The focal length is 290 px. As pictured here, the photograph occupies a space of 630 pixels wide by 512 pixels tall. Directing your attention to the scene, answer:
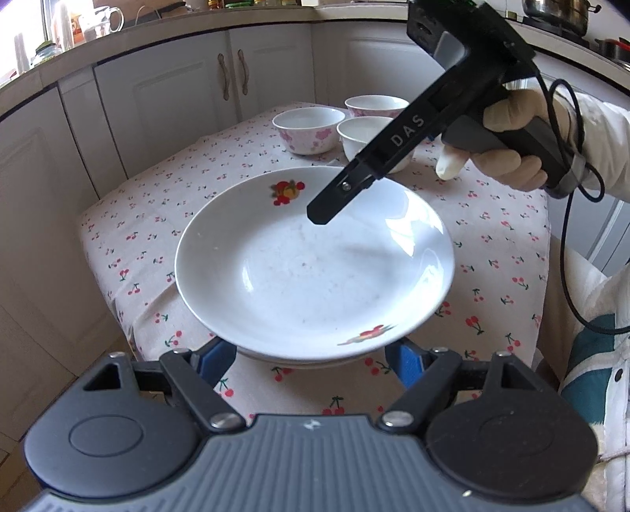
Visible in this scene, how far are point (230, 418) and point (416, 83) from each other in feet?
3.204

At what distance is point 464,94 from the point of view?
124 millimetres

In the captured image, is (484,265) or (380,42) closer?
(484,265)

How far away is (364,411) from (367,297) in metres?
0.073

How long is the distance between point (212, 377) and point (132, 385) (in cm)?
4.1

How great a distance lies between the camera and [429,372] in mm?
81

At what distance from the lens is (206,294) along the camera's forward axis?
0.160 m

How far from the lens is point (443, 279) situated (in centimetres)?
13.9

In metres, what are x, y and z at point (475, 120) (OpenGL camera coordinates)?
(0.109, 0.097, -0.157)

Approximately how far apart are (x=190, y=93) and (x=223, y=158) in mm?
371

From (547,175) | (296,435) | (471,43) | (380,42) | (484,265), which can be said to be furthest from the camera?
(380,42)

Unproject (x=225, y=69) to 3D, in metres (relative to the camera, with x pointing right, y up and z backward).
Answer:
(-0.239, 0.536, -0.651)

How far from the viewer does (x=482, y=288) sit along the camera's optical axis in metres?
0.224

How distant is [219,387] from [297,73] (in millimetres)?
1013

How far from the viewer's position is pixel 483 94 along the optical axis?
0.141 meters

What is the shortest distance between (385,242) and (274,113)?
51.8 centimetres

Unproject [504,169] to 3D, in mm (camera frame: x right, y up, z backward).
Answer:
(134, 66, -165)

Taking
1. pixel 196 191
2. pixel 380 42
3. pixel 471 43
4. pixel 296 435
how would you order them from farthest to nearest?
pixel 380 42 → pixel 196 191 → pixel 471 43 → pixel 296 435

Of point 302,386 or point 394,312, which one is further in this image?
point 302,386

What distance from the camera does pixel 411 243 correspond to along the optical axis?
0.607ft

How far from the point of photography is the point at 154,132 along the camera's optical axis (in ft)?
1.935

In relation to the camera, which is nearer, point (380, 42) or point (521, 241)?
point (521, 241)

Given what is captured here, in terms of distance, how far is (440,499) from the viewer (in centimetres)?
3.6
